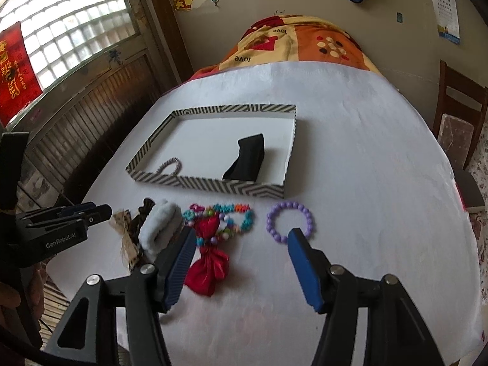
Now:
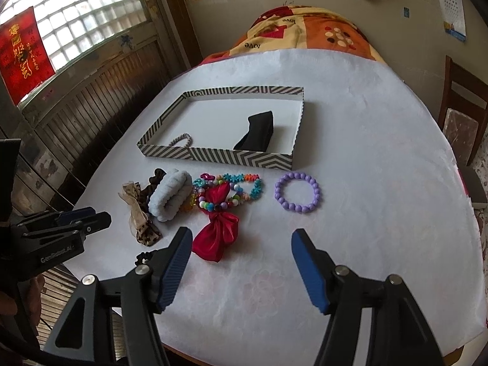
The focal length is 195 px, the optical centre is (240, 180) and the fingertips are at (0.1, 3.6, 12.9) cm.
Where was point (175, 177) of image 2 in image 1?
[164, 209]
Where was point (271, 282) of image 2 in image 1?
[264, 315]
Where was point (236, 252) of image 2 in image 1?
[228, 286]
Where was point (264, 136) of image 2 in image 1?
[255, 161]
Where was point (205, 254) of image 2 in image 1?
[197, 288]
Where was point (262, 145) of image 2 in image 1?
[252, 172]
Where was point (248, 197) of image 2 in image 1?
[239, 229]
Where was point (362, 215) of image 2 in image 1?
[357, 243]
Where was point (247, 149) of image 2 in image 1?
[236, 179]
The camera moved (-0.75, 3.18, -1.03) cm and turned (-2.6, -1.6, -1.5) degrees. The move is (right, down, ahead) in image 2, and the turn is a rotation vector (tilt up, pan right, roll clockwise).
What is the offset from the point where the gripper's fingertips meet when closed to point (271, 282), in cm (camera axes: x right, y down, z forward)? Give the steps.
In image 1: (264, 315)
Lens distortion: too large to triangulate
Depth ~ 20.5 cm
Right of the camera ~ 3.7 cm
Down from the camera ~ 11.9 cm
Offset = (right, down, depth) - fingertips = (3.7, 11.9, 20.5) - (0.1, 3.6, 12.9) = (3.6, 8.3, 7.6) cm
Between the fingers? no
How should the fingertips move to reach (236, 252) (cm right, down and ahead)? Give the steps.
In image 1: (228, 286)
Lens distortion: too large to triangulate
Depth ~ 23.7 cm
Right of the camera ~ -0.4 cm
Down from the camera ~ 9.1 cm
Offset = (right, down, depth) - fingertips = (-0.4, 9.1, 23.7) - (0.1, 3.6, 12.9) = (-0.5, 5.5, 10.8) cm
Between the fingers? no
